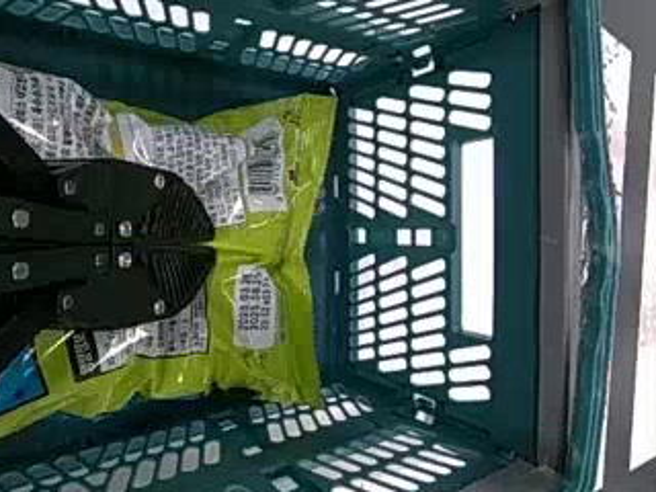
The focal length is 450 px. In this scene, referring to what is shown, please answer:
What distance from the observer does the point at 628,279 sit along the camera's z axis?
228.0 cm

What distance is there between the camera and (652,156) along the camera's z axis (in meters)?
2.414

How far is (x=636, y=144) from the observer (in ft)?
7.518

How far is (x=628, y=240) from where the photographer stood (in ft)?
7.436

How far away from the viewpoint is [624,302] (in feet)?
7.439

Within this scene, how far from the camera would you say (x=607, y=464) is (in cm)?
221.0

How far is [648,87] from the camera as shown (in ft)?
7.739

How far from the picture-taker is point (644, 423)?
8.114ft
